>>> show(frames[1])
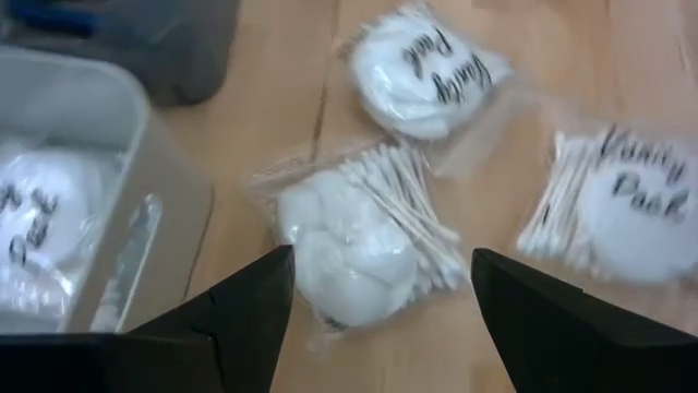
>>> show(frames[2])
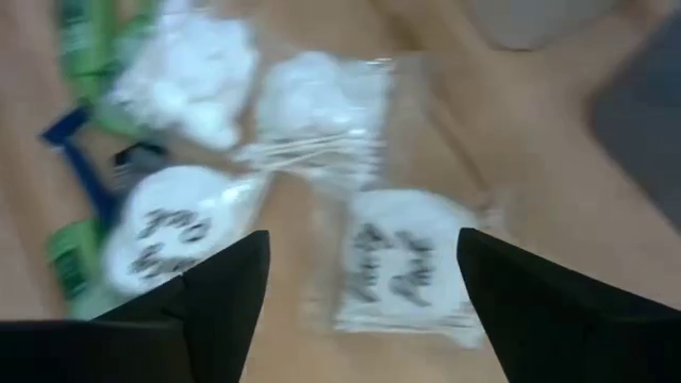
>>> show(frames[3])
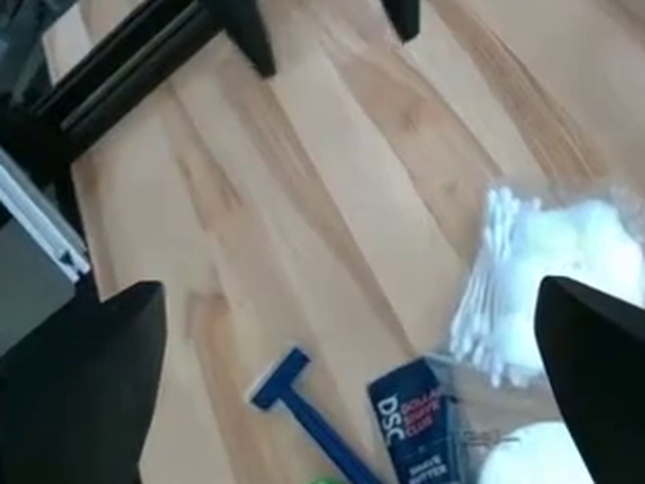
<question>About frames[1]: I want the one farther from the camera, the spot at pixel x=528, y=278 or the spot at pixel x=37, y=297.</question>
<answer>The farther one is the spot at pixel x=37, y=297.</answer>
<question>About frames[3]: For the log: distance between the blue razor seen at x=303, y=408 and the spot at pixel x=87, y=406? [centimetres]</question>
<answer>Somewhere around 28.5 cm.</answer>
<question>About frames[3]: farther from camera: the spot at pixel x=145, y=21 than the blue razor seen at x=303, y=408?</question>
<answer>yes</answer>
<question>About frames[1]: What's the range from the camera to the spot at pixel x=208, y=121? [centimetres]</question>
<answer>Maybe 21.1 cm.</answer>
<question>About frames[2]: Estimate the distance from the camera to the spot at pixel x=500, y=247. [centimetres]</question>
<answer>I'd say 9.4 cm.</answer>
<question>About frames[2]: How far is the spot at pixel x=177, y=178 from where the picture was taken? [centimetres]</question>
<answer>Roughly 20.6 cm.</answer>
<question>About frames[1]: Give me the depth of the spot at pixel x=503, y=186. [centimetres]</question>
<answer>Roughly 19.3 cm.</answer>
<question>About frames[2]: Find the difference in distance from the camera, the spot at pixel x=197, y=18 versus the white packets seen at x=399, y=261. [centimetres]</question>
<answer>Depth difference is 4.5 cm.</answer>
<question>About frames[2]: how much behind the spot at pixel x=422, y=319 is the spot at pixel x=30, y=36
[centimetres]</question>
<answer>The spot at pixel x=30, y=36 is 10.5 cm farther back.</answer>
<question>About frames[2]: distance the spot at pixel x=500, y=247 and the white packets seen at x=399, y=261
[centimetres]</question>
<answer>I'd say 8.7 cm.</answer>
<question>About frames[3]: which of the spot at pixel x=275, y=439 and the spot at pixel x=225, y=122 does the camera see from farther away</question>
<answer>The spot at pixel x=225, y=122 is further away.</answer>
